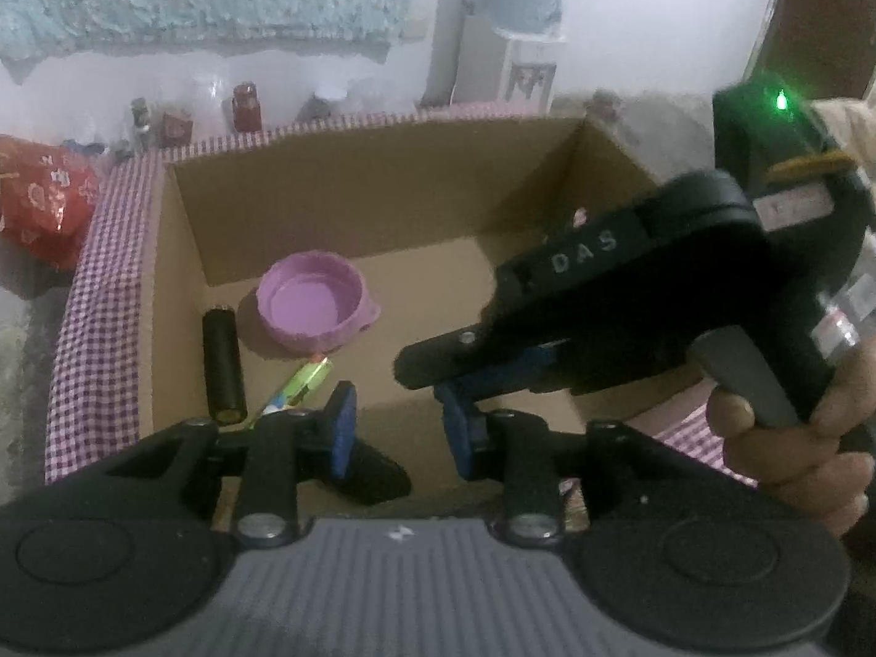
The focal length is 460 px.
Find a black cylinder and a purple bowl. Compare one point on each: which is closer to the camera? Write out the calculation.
Black cylinder: at (221, 352), depth ≈ 27.9 cm
Purple bowl: at (314, 301), depth ≈ 31.8 cm
Compare the depths: 27.9 < 31.8
Answer: black cylinder
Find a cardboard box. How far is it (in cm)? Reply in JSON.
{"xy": [426, 204], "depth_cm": 35.1}
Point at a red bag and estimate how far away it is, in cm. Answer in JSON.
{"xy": [47, 190], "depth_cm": 72.2}
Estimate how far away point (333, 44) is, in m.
1.31
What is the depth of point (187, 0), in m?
1.00
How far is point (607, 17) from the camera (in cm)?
155.2
